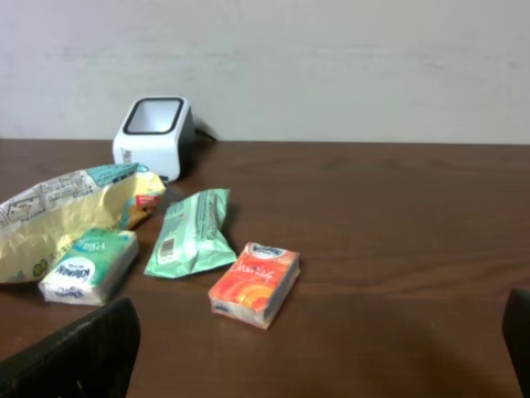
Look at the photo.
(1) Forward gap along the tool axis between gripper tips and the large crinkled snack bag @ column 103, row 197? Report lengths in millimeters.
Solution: Roughly 251 mm.
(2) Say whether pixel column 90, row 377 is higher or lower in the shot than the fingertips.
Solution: In the shot, pixel column 90, row 377 appears lower than the fingertips.
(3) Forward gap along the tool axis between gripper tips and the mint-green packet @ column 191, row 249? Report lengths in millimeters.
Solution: Roughly 206 mm.
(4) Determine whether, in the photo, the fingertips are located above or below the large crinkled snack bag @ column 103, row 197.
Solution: In the photo, the fingertips are below the large crinkled snack bag @ column 103, row 197.
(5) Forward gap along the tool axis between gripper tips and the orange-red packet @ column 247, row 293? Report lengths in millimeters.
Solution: Roughly 155 mm.
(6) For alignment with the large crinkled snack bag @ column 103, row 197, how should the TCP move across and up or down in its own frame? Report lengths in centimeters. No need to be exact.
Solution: The sideways and vertical offset from the gripper's axis to the large crinkled snack bag @ column 103, row 197 is 21 cm left and 8 cm down.
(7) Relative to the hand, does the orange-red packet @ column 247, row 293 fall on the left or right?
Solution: Should be left.
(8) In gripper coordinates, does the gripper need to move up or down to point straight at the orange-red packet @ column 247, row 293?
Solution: For pointing at the orange-red packet @ column 247, row 293, the required vertical shift in the end effector's frame is down.
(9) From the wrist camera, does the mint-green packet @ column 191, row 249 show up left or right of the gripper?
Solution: Left, no doubt.
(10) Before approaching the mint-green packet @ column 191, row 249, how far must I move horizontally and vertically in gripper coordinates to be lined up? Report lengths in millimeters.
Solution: Aligning the claw with the mint-green packet @ column 191, row 249 in the gripper's own frame takes 114 mm left and 108 mm down.
